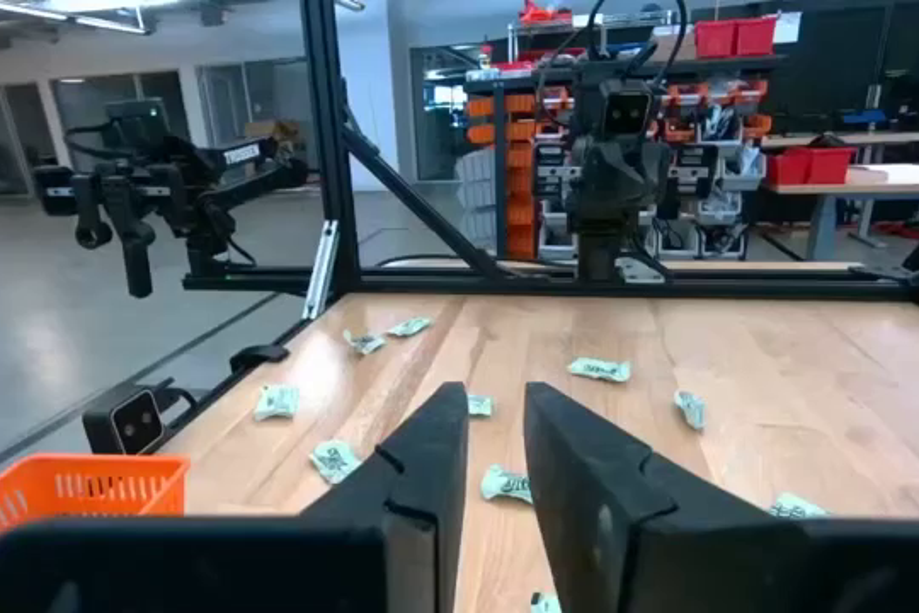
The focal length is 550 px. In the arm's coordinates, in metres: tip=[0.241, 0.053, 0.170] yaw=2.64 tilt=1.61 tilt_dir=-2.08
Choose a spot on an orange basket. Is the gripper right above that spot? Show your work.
Orange basket: at (55, 484)
Spot straight below the gripper: below the image
Gap right in the image: about -0.246 m
Gap up in the image: about 0.176 m
Image right, in the arm's axes = (cos(yaw), sin(yaw)) = (cos(2.64), sin(2.64)) = (-0.877, 0.481)
Image up, in the arm's axes = (-sin(yaw), cos(yaw)) = (-0.481, -0.877)
Move = gap right * image right + gap up * image up = -0.246 * (-0.877, 0.481) + 0.176 * (-0.481, -0.877) = (0.131, -0.273) m
Target = tip + move = (0.241, 0.053) + (0.131, -0.273) = (0.372, -0.220) m
Distance to move = sqrt(0.131^2 + (-0.273)^2) = 0.303 m
Lined up (within 0.02 m)? 0.303 >= 0.02, so no
